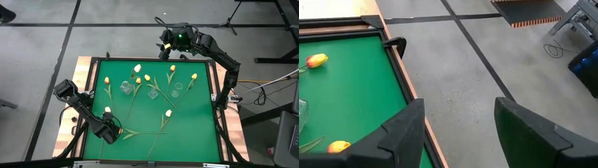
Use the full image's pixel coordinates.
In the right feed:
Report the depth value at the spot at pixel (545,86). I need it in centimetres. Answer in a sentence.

The camera is 218.5 centimeters from the spot at pixel (545,86).

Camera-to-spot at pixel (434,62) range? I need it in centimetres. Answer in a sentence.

That's 183.0 centimeters.

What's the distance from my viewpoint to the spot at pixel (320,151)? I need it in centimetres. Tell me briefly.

Estimated at 44.1 centimeters.

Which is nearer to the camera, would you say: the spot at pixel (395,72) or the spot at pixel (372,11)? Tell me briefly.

Looks like the spot at pixel (395,72).

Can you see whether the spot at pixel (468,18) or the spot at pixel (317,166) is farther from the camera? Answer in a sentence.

The spot at pixel (468,18) sits farther back.

